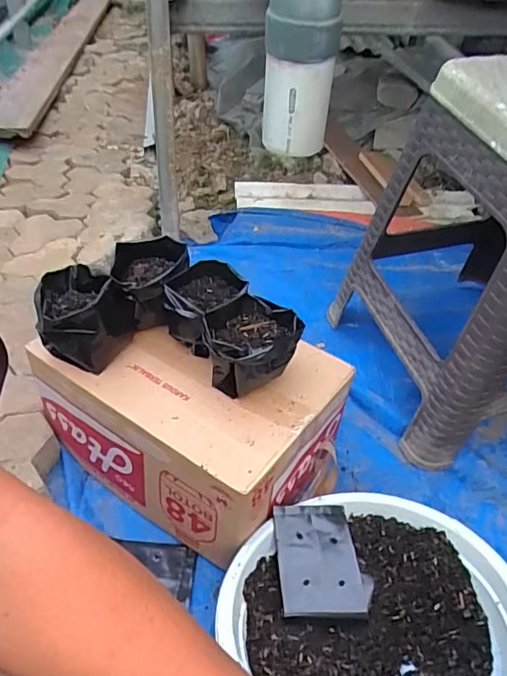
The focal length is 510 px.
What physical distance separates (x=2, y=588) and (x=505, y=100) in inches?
24.33

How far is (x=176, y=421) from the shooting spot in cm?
60.2

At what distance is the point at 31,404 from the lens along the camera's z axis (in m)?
0.82

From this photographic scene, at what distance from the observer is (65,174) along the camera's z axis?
1.50m

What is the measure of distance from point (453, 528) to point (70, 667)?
501 millimetres

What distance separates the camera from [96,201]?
1406mm

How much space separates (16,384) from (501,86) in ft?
2.63

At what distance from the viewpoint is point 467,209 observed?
138.8cm

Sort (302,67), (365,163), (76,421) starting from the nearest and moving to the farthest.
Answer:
(76,421), (302,67), (365,163)

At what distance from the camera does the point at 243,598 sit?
22.04 inches

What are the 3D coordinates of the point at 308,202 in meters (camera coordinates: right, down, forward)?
(0.140, -0.347, 1.312)

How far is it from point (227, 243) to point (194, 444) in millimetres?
677

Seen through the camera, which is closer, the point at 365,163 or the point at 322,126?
the point at 322,126

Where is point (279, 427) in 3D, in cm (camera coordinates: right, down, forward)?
(3.0, 10.4, 59.8)

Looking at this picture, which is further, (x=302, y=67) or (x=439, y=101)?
(x=302, y=67)

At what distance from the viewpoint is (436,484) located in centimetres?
76.2

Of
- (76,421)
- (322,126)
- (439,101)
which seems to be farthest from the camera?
(322,126)

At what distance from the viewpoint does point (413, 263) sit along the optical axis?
113.0 cm

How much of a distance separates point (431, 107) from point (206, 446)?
501 mm

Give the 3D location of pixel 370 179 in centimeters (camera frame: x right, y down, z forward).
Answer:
(32.6, -44.2, 142.9)

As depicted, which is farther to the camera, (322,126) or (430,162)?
(430,162)

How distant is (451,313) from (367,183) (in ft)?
1.86

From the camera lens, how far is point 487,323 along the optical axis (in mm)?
600
